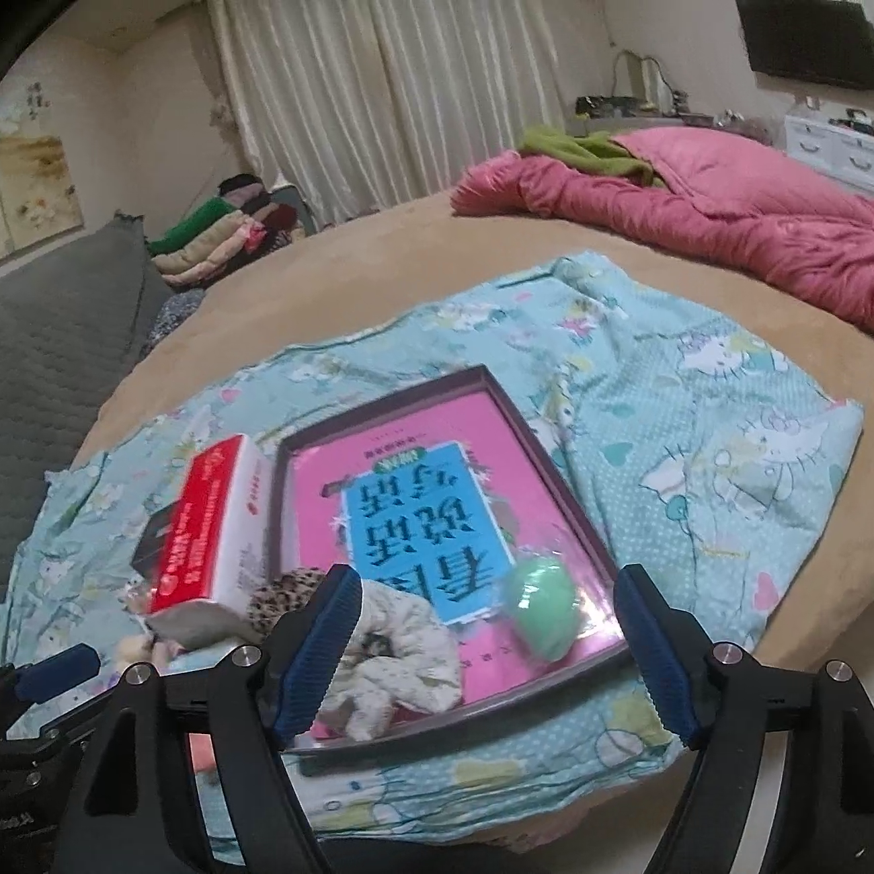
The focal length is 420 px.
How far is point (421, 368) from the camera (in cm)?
49.1
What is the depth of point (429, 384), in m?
0.409
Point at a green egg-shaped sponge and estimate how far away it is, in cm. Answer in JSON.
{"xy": [543, 609], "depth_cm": 21.2}
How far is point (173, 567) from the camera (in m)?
0.224
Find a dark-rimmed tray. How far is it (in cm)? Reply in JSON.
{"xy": [488, 460], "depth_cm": 35.2}
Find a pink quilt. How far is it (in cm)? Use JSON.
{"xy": [768, 229], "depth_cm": 46.2}
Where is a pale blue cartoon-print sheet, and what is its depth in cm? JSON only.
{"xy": [701, 417], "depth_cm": 32.8}
